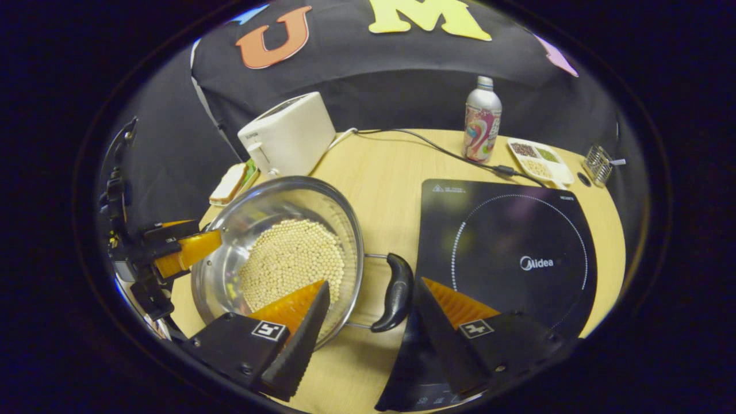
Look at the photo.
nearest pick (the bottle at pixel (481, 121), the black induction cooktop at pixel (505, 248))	the black induction cooktop
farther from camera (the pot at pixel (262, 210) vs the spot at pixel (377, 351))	the pot at pixel (262, 210)
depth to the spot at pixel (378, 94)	441mm
